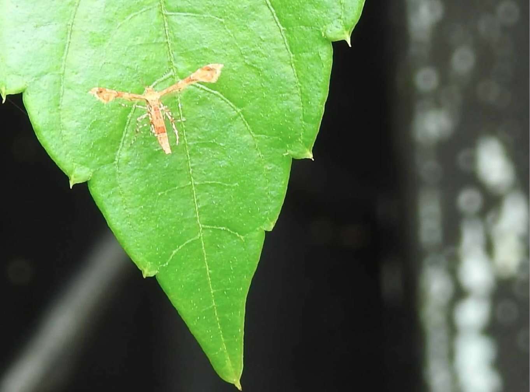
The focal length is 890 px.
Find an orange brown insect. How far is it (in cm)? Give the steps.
Pixel: (156, 101)
Edges: (101, 101), (218, 77)
Apparent span = sqrt((218 - 101)^2 + (101 - 77)^2) = 119 px
Actual span ≈ 1.4 cm
Depth = focal length * actual span / apparent span = 890 * 1.4 / 119 = 10.5 cm
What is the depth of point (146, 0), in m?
0.107
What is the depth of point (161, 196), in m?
0.109
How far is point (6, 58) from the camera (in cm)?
10.8
